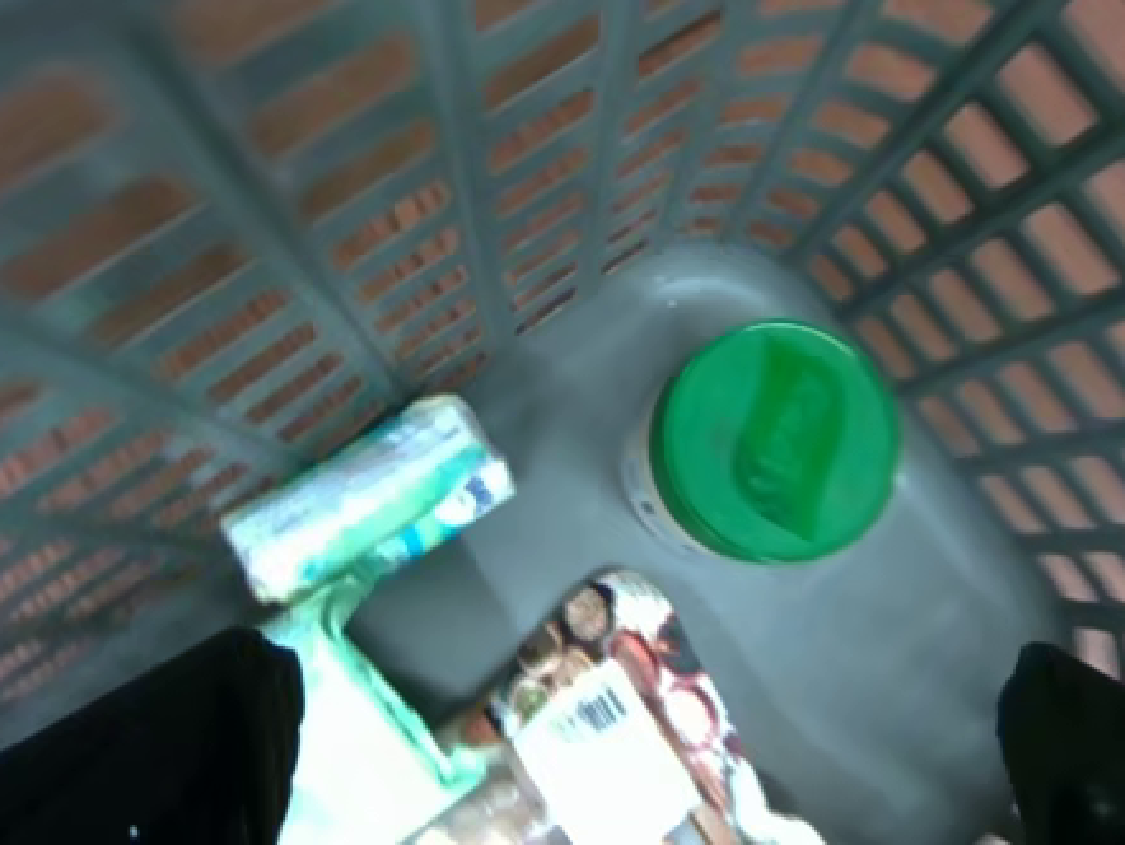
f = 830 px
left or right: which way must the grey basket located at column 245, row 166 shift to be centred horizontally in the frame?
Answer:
Right
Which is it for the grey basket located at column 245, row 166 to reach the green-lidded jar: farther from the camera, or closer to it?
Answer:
Farther
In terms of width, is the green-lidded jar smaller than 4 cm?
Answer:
No
